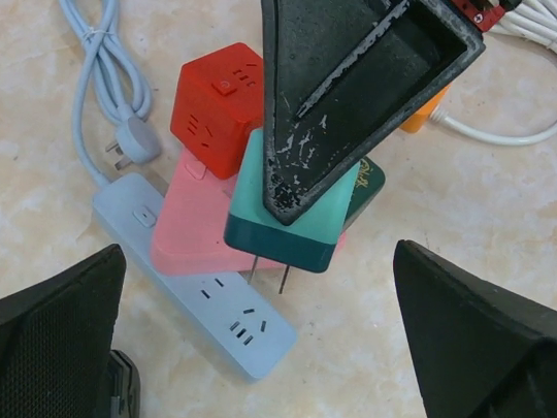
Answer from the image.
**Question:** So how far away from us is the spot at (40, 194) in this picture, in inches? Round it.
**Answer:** 14 inches

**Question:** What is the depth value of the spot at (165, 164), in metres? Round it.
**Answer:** 0.36 metres

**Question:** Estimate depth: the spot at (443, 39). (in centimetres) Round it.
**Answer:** 12 centimetres

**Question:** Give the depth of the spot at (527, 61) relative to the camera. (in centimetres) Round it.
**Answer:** 41 centimetres

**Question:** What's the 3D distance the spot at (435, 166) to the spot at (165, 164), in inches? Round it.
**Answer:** 9 inches

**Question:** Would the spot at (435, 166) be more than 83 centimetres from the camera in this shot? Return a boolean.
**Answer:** false

